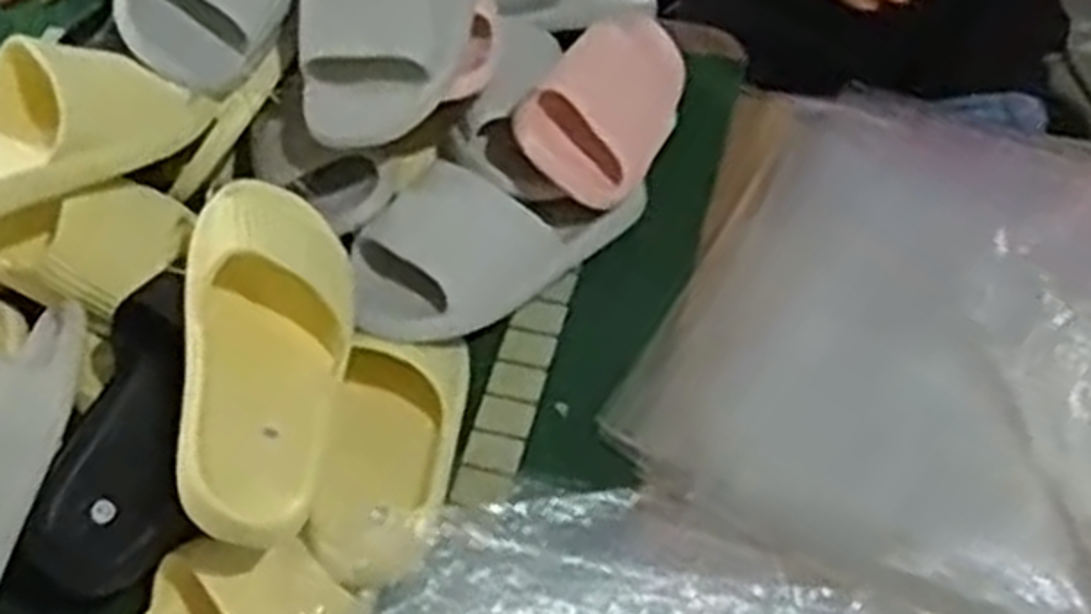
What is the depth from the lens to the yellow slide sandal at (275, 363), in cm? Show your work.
Edge pixels: (275, 187), (257, 549)
True size across the line of sight: about 21.8 cm
Size in the image = sqrt((275 - 257)^2 + (549 - 187)^2) = 362 px
Focal length: about 1230 px
Depth = focal length * true size / size in the image = 1230 * 21.8 / 362 = 74.1 cm
